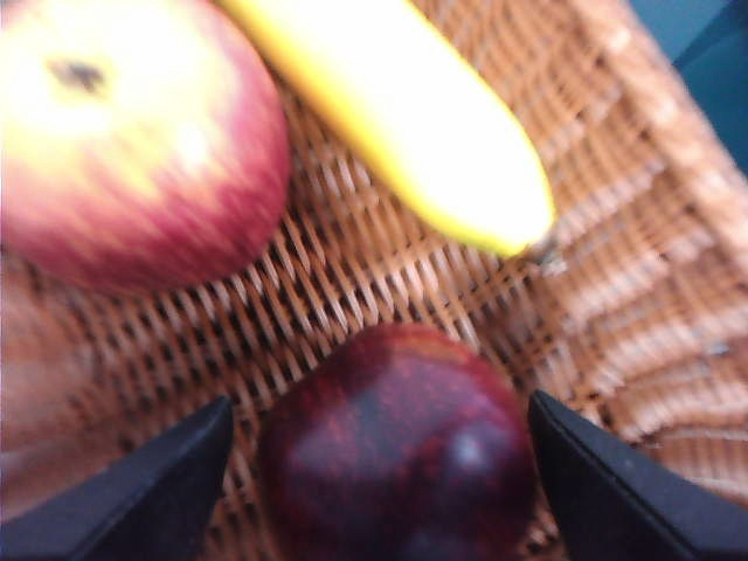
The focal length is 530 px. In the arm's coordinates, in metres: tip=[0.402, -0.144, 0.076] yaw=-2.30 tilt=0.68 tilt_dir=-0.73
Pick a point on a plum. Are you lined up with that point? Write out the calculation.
Plum: pixel (396, 449)
Going straight down, the gripper lands at: (387, 408)
Gap right in the image ≈ 0.002 m
Gap up in the image ≈ -0.009 m
Image right, in the arm's axes = (cos(yaw), sin(yaw)) = (cos(-2.30), sin(-2.30)) = (-0.666, -0.746)
Image up, in the arm's axes = (-sin(yaw), cos(yaw)) = (0.746, -0.666)
Move = gap right · image right + gap up · image up = 0.002 · (-0.666, -0.746) + (-0.009) · (0.746, -0.666) = (-0.008, 0.005) m
Goal = tip + move = (0.402, -0.144) + (-0.008, 0.005) = (0.394, -0.139) m
Length of the move = √((-0.008)² + 0.005²) = 0.009 m
Lined up (within 0.02 m)? 0.009 < 0.02, so yes
